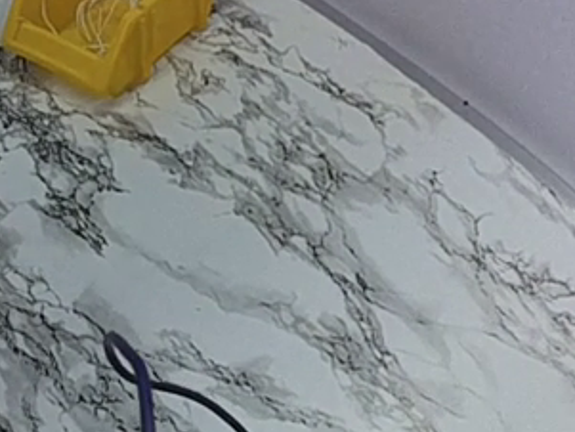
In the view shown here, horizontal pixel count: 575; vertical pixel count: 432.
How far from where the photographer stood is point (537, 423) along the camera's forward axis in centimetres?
39.8

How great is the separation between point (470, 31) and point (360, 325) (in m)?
0.279

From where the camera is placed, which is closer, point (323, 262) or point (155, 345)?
point (155, 345)

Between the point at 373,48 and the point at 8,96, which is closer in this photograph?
the point at 8,96

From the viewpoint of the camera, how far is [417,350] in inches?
16.61

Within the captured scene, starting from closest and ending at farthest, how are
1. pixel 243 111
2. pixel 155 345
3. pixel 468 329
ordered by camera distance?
pixel 155 345, pixel 468 329, pixel 243 111

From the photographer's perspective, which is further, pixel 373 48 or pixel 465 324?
pixel 373 48

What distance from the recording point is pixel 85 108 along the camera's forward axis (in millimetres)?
517

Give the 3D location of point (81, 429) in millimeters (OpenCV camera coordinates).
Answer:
(-116, 127, 359)

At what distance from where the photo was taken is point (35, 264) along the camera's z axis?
42.2 cm

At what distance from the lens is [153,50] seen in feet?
1.760

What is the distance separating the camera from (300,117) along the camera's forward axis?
1.765ft

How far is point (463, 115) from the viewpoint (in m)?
0.565

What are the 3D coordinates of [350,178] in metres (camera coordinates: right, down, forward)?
(0.048, -0.028, 0.504)

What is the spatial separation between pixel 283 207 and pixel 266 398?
147mm

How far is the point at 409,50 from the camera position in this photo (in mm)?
610

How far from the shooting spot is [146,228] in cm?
45.2

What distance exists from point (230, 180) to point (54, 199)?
13.1 cm

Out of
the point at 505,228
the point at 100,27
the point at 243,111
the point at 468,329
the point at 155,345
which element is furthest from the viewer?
the point at 100,27

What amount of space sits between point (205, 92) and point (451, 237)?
234 millimetres

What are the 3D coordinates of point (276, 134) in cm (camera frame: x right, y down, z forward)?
(-0.9, -6.4, 52.3)

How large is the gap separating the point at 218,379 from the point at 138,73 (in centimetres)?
26.8

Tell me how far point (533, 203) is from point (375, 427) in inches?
9.14
